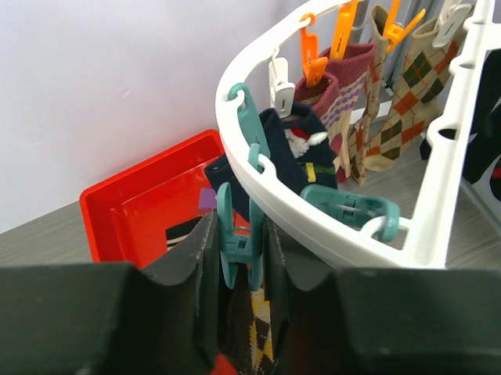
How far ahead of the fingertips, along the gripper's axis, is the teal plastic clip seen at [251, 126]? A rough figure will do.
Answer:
0.04m
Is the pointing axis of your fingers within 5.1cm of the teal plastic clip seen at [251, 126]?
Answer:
yes
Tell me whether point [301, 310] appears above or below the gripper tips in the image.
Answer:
below
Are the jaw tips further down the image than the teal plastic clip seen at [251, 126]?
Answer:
yes
